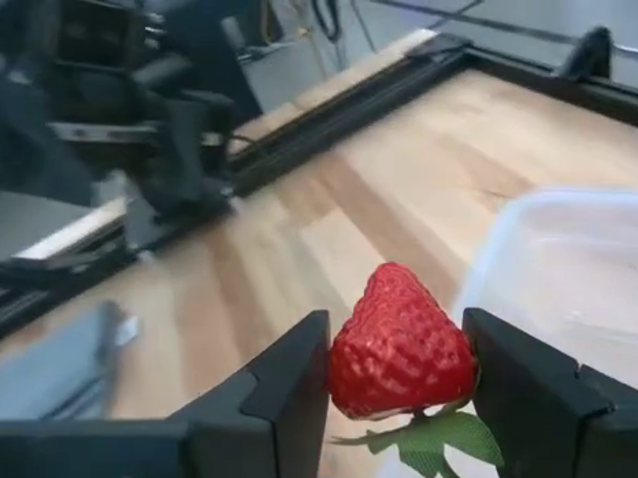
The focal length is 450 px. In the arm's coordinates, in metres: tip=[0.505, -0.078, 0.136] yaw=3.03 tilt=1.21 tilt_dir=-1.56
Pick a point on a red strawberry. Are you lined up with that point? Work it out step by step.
Red strawberry: at (397, 341)
Where the gripper would land if it went straight down: (398, 324)
Offset right in the image ~ 0.002 m
Offset up in the image ~ -0.013 m
Image right, in the arm's axes = (cos(yaw), sin(yaw)) = (cos(3.03), sin(3.03)) = (-0.994, 0.111)
Image up, in the arm's axes = (-sin(yaw), cos(yaw)) = (-0.111, -0.994)
Move = offset right * image right + offset up * image up = 0.002 * (-0.994, 0.111) + (-0.013) * (-0.111, -0.994) = (-0.001, 0.013) m
New position = tip + move = (0.505, -0.078) + (-0.001, 0.013) = (0.504, -0.065) m
Length of the move = sqrt((-0.001)**2 + 0.013**2) = 0.013 m
Lined up (within 0.02 m)? 0.013 < 0.02, so yes
